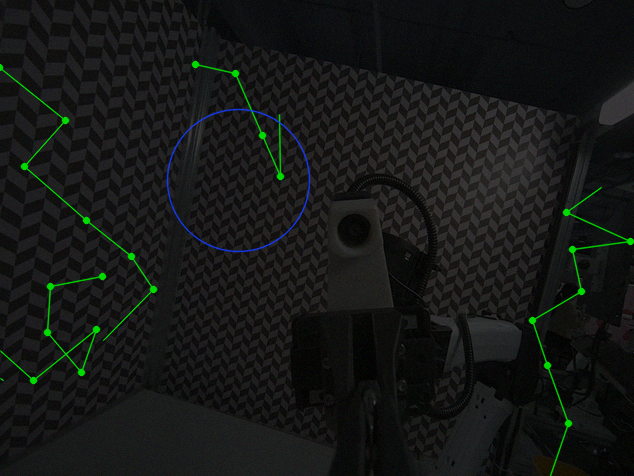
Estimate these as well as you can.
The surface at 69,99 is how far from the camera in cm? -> 57.3 centimetres.
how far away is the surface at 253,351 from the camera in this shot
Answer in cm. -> 77.8 centimetres.
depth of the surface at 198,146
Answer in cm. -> 81.4 centimetres.
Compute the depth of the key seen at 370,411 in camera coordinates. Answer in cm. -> 8.1 centimetres.
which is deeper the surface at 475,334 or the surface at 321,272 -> The surface at 321,272.
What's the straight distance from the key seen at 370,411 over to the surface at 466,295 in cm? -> 68.3 centimetres.
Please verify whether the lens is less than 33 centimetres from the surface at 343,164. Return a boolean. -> False
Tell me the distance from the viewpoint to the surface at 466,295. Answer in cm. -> 64.0 centimetres.
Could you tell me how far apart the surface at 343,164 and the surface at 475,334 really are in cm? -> 51.8 centimetres.
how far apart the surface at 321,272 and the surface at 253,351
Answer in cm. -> 29.1 centimetres.
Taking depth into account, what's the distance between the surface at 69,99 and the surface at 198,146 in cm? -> 26.5 centimetres.
